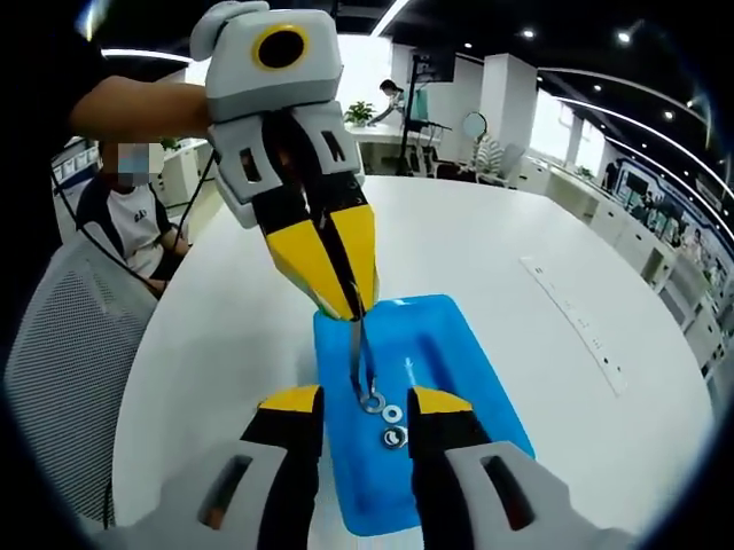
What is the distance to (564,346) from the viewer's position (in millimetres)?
225

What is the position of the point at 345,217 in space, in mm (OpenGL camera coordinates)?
(-10, 28, -106)

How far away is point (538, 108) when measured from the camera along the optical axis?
9.398 ft

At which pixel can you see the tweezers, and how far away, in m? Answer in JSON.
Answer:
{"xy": [358, 348], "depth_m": 0.117}

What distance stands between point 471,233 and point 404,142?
1563mm

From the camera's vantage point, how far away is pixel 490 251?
0.383 m

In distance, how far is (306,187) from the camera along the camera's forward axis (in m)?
0.113

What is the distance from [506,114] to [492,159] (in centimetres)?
212.6

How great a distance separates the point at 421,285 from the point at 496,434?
7.94 inches

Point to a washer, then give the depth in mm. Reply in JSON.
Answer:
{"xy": [371, 402], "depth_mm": 178}

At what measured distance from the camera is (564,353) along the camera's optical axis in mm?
217

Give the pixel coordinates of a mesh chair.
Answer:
(69, 344)

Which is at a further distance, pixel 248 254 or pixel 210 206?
pixel 210 206

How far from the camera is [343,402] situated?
0.583 ft

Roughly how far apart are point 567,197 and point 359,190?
10.768 ft

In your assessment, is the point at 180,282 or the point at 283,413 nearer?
the point at 283,413

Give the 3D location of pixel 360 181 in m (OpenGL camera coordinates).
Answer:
(-0.004, 0.052, -0.122)

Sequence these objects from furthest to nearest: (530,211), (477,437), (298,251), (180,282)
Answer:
(530,211), (180,282), (298,251), (477,437)

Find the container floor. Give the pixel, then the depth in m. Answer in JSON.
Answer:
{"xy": [459, 378], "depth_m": 0.185}

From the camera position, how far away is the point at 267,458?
2.09 inches

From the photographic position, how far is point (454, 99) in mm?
3182
